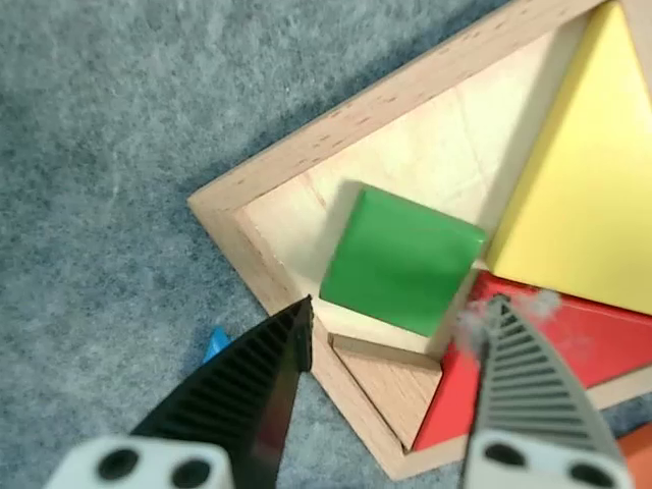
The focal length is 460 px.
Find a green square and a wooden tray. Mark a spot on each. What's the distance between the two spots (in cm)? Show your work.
Green square: pixel (403, 257), depth ≈ 12.6 cm
Wooden tray: pixel (440, 134), depth ≈ 12.0 cm
Gap across the image ≈ 3.3 cm
Depth gap = 12.6 - 12.0 = 0.6 cm
Distance = √(gap across the image² + depth gap²) = √(3.3² + 0.6²) = 3.4 cm
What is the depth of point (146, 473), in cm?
7.1
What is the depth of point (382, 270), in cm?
12.8
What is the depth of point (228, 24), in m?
0.115
